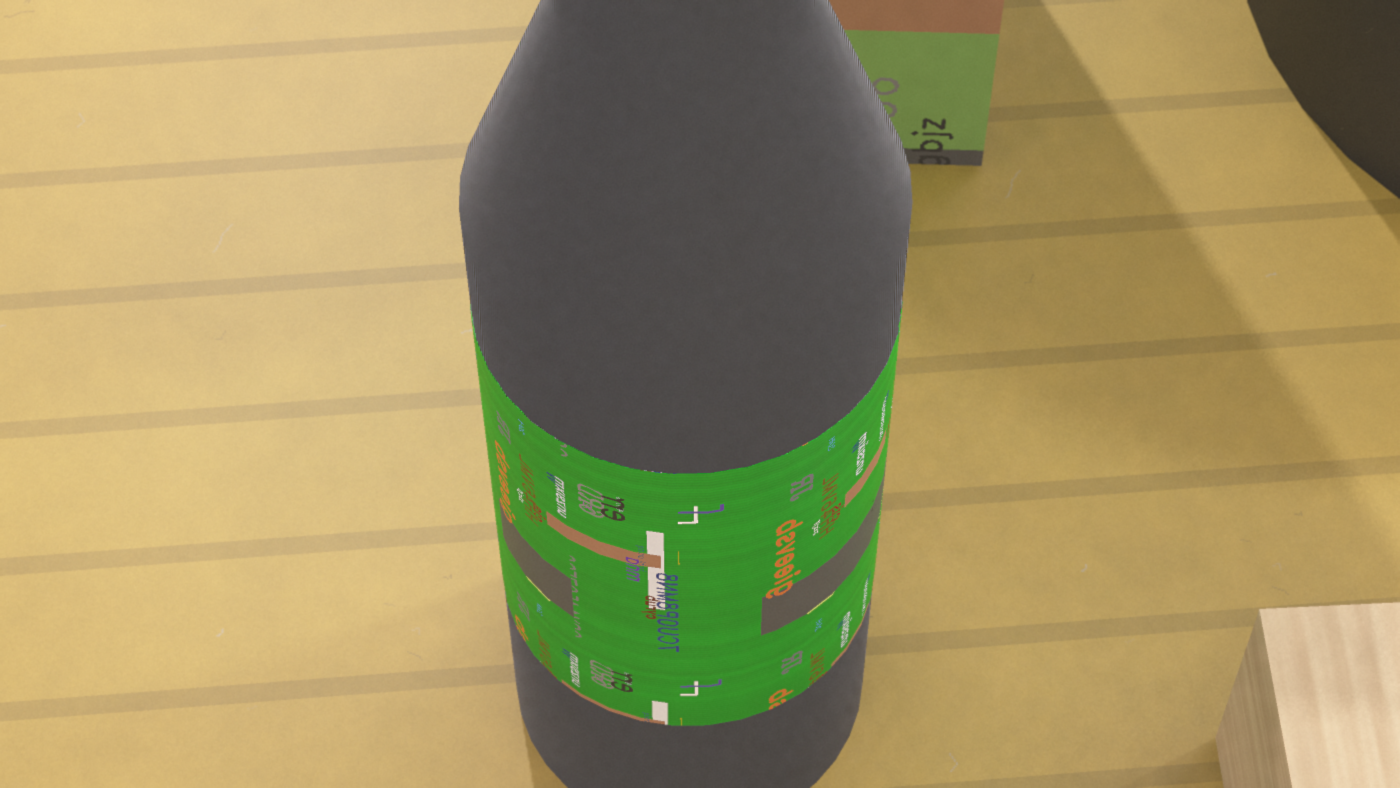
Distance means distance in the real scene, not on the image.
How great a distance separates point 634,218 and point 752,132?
0.018 m

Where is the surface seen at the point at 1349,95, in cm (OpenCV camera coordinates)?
(12.4, -5.7, 53.9)

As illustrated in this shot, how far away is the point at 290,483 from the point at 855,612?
0.400 feet

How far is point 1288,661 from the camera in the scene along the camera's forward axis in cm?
43.9

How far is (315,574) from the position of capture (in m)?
0.500

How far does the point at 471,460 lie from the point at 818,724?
0.300 ft

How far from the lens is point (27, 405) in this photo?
1.703ft

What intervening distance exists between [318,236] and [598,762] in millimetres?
134

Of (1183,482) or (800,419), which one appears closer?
(800,419)

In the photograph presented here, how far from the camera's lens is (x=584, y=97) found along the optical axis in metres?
0.337

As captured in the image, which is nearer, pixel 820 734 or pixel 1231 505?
pixel 820 734

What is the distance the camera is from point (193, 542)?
503 millimetres

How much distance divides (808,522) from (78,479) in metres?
0.171

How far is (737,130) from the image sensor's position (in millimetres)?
336

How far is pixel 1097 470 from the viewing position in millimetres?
511

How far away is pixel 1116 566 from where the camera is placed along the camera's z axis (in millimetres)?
500

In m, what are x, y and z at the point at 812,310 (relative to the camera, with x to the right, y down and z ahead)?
(0.014, -0.011, 0.356)

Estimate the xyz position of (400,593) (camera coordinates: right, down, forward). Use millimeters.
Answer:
(-53, 35, 497)

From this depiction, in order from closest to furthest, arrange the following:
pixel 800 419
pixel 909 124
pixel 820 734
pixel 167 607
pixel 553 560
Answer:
1. pixel 800 419
2. pixel 553 560
3. pixel 820 734
4. pixel 167 607
5. pixel 909 124

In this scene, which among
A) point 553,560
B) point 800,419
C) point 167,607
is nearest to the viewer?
point 800,419

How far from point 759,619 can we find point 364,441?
125mm

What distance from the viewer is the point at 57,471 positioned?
0.511m

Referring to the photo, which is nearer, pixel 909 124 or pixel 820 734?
pixel 820 734
